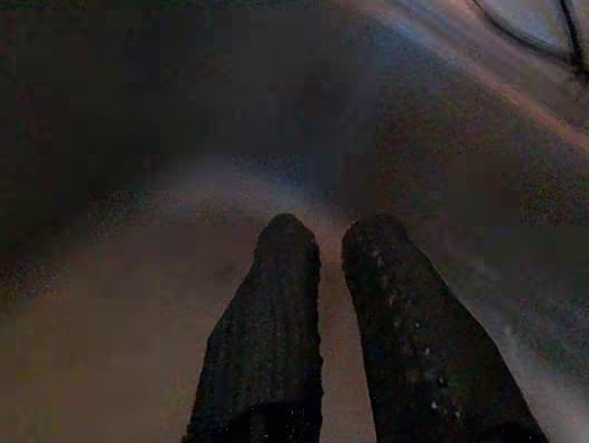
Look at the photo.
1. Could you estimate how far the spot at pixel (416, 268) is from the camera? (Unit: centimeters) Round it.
About 8 cm.
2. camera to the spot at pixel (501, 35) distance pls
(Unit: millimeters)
About 251 mm.
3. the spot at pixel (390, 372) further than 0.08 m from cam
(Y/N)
N.
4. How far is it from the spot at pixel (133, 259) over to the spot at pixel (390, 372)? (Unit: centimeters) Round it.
About 20 cm.
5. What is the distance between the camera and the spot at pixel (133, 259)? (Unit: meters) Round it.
About 0.24 m.
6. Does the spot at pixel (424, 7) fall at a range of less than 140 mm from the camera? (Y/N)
N.
